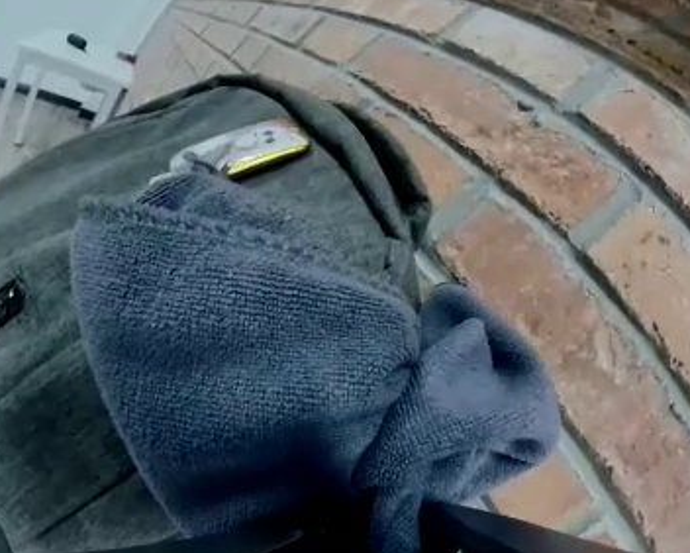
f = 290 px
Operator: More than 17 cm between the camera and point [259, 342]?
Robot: No.
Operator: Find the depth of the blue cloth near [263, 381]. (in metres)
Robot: Approximately 0.075 m.
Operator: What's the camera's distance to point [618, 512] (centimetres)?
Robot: About 7.4 cm.
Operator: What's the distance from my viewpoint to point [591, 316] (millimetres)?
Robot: It's roughly 111 mm from the lens.
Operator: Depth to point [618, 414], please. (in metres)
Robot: The depth is 0.091 m.
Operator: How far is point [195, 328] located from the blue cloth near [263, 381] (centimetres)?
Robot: 2.2 cm
